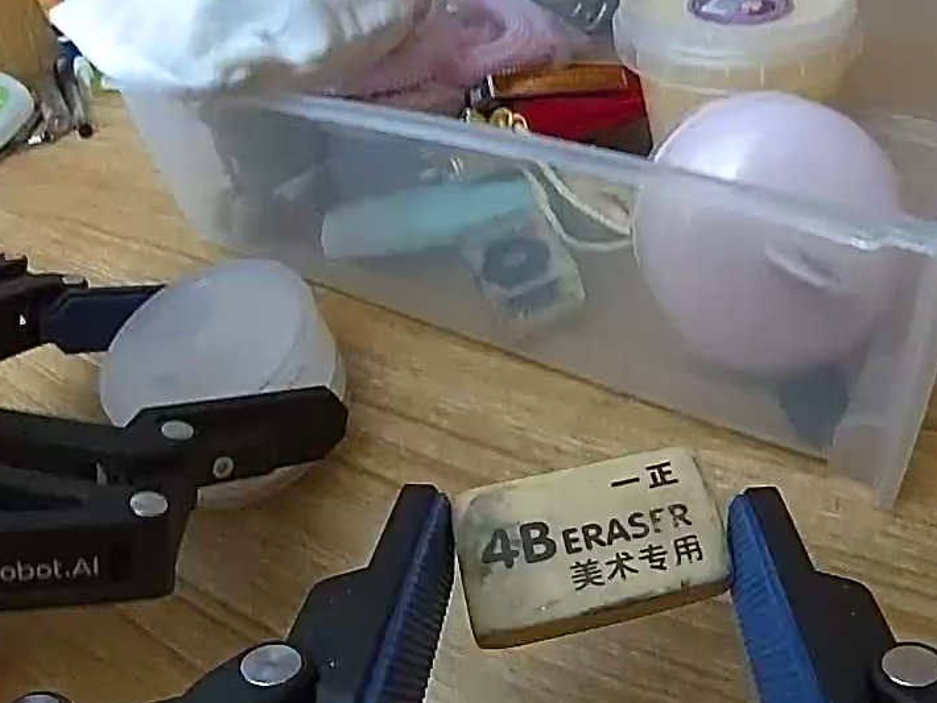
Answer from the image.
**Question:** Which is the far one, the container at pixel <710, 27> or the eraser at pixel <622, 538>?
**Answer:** The container.

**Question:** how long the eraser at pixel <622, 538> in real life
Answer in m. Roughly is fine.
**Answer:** 0.04 metres.

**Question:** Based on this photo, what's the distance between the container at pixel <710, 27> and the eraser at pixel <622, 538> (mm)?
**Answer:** 139 millimetres.

